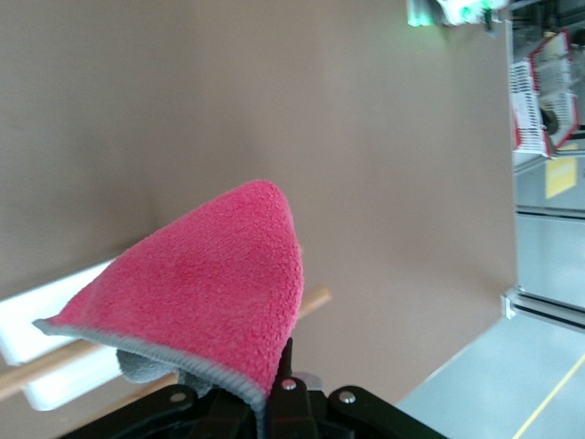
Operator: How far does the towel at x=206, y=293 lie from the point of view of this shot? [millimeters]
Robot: It's about 138 millimeters away.
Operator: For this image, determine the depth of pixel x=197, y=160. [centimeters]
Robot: Roughly 35.6 centimeters.
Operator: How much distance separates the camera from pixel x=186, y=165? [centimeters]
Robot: Pixel x=186, y=165 sits about 35.0 centimeters away.
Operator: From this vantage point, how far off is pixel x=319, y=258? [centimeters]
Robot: Approximately 45.2 centimeters.
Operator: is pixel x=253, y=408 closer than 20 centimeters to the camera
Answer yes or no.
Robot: yes
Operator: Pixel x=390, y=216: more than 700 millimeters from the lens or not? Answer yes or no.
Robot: no
